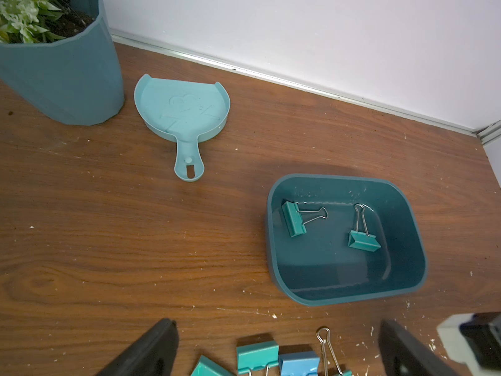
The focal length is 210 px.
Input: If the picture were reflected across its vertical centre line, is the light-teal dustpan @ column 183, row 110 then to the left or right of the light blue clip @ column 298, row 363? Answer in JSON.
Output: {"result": "right"}
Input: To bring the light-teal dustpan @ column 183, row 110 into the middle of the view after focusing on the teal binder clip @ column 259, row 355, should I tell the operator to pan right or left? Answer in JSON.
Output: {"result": "left"}
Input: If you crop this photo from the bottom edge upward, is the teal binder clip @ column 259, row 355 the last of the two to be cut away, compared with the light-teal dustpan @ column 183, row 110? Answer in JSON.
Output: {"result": "no"}
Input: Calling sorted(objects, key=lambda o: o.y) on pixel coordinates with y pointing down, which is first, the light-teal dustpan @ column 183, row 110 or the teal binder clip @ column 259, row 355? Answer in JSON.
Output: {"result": "the light-teal dustpan"}
